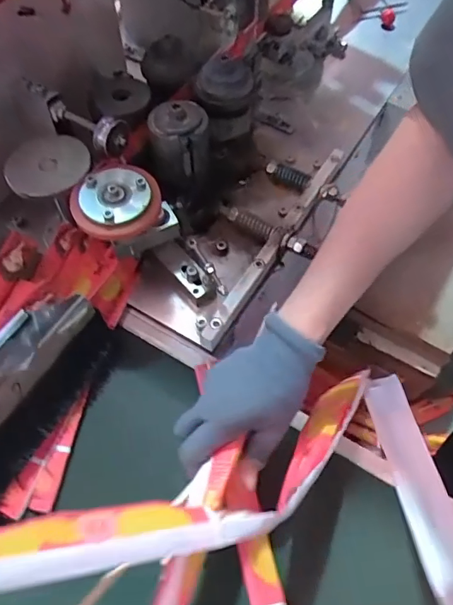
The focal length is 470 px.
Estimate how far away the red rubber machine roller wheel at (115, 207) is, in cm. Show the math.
Endpoints: (69, 202), (161, 202)
True span ≈ 9.0 cm
Span in pixels = 161 − 69 = 92 px
Distance from the camera = focal length × true span / span in pixels = 470 × 9.0 / 92 = 46.0 cm
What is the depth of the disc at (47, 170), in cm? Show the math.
Endpoints: (3, 167), (90, 167)
True span ≈ 8.9 cm
Span in pixels = 90 − 3 = 87 px
Distance from the camera = focal length × true span / span in pixels = 470 × 8.9 / 87 = 48.1 cm
